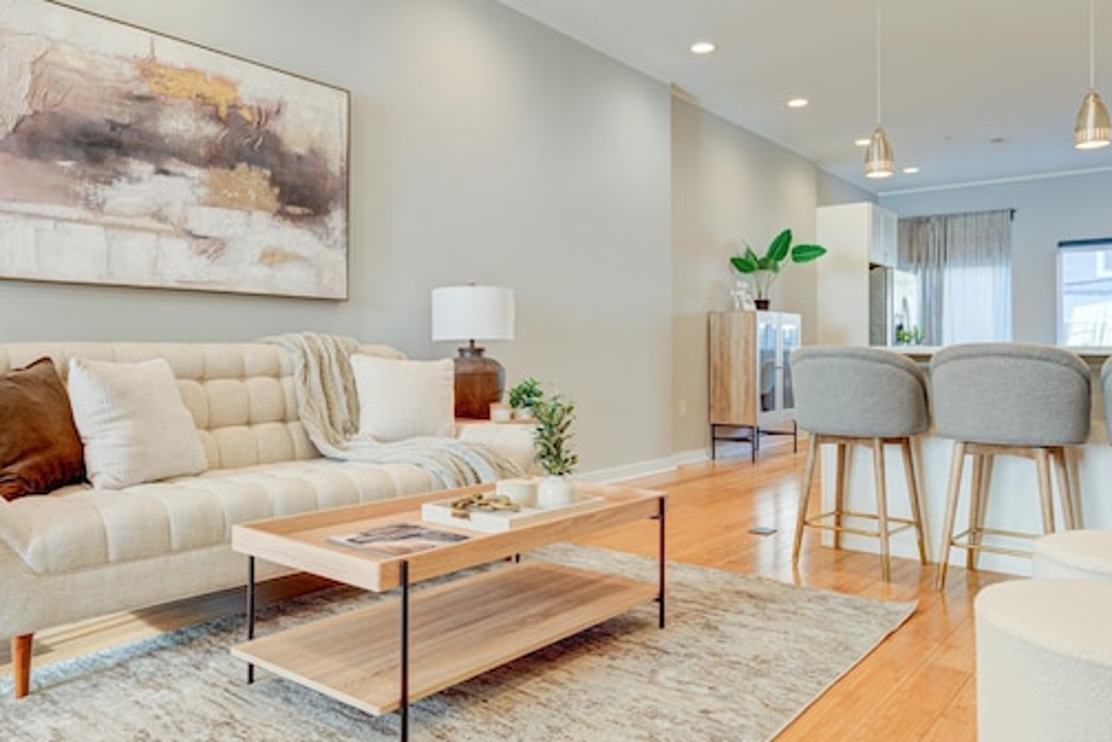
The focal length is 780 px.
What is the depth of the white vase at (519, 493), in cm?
240.2
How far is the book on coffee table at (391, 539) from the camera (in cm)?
200.2
